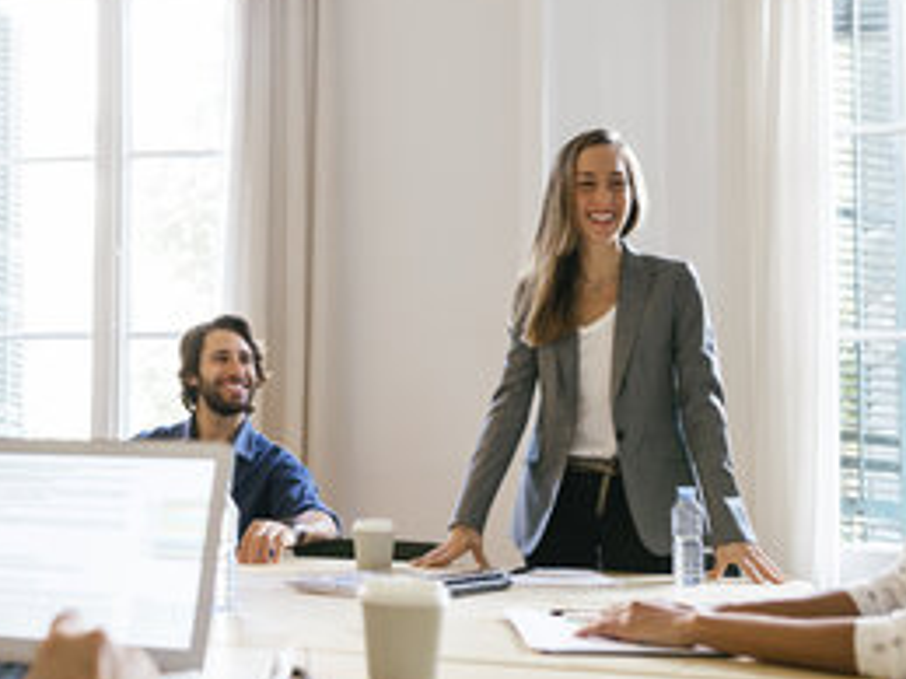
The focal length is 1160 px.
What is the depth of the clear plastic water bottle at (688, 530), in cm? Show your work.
Edges: (687, 485), (689, 588)
True span ≈ 16.4 cm
Apparent span = √((689 − 687)² + (588 − 485)²) = 103 px
Depth = focal length × true span ÷ apparent span = 1160 × 16.4 ÷ 103 = 184.7 cm
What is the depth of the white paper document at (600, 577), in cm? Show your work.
Edges: (511, 578), (670, 578)
True span ≈ 26.8 cm
Apparent span = 670 − 511 = 159 px
Depth = focal length × true span ÷ apparent span = 1160 × 26.8 ÷ 159 = 195.5 cm
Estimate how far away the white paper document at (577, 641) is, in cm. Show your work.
Edges: (529, 649), (727, 655)
True span ≈ 23.9 cm
Apparent span = √((727 − 529)² + (655 − 649)²) = 198 px
Depth = focal length × true span ÷ apparent span = 1160 × 23.9 ÷ 198 = 140.0 cm
